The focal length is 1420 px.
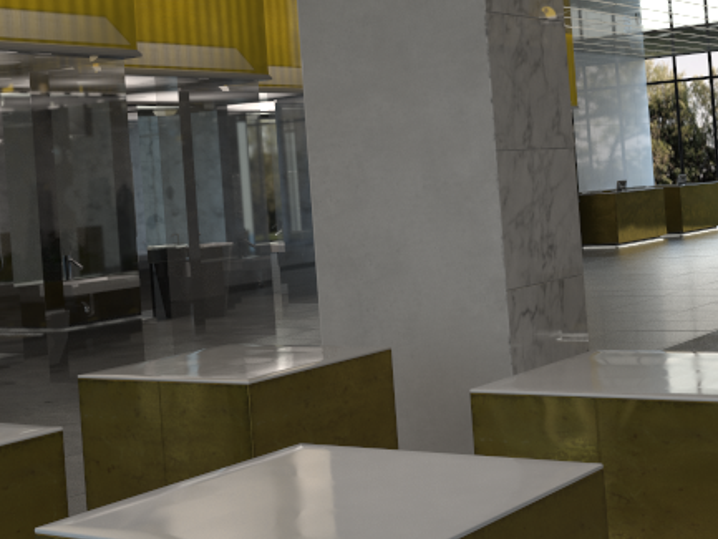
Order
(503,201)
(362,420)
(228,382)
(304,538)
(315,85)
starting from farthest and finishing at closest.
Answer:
(315,85), (503,201), (362,420), (228,382), (304,538)

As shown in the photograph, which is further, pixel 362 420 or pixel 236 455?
pixel 362 420

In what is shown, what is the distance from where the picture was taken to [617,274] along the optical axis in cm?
2976

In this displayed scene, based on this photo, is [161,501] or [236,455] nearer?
[161,501]

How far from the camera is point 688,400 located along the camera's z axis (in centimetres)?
649

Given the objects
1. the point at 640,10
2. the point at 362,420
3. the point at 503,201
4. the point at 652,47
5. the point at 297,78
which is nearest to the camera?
the point at 362,420

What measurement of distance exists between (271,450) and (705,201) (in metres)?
39.9

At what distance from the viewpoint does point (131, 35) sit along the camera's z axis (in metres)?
16.2

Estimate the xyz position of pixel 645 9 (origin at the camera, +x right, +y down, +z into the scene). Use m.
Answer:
(6.79, -6.25, 34.51)

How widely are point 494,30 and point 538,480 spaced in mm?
5946

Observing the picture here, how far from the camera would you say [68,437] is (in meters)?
13.2

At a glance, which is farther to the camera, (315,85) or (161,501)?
(315,85)

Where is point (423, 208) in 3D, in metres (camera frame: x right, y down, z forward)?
(0.46, -0.46, 10.62)

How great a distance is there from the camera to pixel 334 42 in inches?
429

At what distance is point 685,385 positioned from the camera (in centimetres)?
683

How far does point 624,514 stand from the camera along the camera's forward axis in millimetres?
6704

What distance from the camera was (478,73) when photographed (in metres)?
10.3

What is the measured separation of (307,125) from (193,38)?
911 cm

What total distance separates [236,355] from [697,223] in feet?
125

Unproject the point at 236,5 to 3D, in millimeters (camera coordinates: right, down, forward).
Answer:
(-1817, -3893, 20636)

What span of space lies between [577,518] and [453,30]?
599cm

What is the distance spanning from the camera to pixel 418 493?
4793 mm

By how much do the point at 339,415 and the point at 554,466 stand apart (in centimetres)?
350
